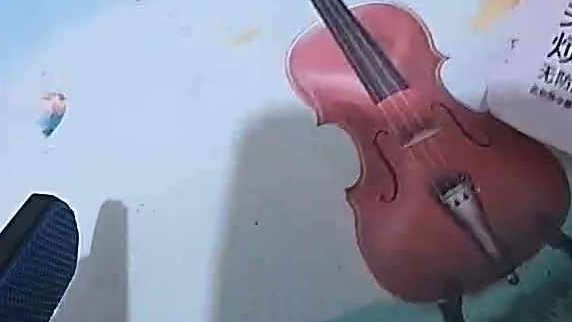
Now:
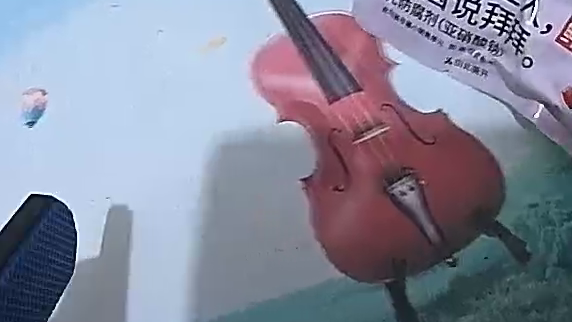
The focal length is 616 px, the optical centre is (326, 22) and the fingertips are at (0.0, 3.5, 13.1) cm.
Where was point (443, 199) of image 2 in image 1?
[501, 208]
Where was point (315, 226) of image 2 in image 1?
[360, 241]
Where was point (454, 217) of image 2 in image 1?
[514, 228]
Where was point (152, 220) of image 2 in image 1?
[177, 234]
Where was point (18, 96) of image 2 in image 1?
[35, 101]
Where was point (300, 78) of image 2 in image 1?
[341, 75]
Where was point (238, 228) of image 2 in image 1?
[273, 244]
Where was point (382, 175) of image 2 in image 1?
[434, 182]
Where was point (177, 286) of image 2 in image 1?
[208, 308]
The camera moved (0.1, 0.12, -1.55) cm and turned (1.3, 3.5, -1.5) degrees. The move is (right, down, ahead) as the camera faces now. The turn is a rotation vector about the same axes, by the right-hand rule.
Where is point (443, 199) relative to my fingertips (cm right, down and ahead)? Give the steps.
Match in image 1: (501, 208)
Lens distortion: too large to triangulate
Depth by eye ≈ 13.9 cm
Right of the camera ≈ 2.8 cm
Down from the camera ≈ 4.2 cm
From the fingertips = (right, down, depth) − fingertips = (2.8, 4.2, 13.9) − (0.0, 3.5, 13.1) = (2.8, 0.7, 0.8) cm
Between the fingers? maybe
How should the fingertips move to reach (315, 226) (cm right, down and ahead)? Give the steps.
Match in image 1: (360, 241)
Lens distortion: small
With the camera's turn undone = (360, 241) rotated by (-1.3, -3.5, 1.5) degrees = (316, 257)
Disparity in y = 257 − 226 = 31 px
Pixels from centre = 257 − 22 = 235 px
Depth = (focal length × move down − pixels from centre × move ahead) ÷ disparity = (616 × 0.12 − 235 × (-1.55)) ÷ 31 = (73.92 − (-364.25)) ÷ 31 = 438.17 ÷ 31 = 14.1 cm
Right of the camera ≈ -0.3 cm
Down from the camera ≈ 4.9 cm
From the fingertips = (right, down, depth) − fingertips = (-0.3, 4.9, 14.1) − (0.0, 3.5, 13.1) = (-0.3, 1.4, 1.0) cm
Between the fingers? maybe
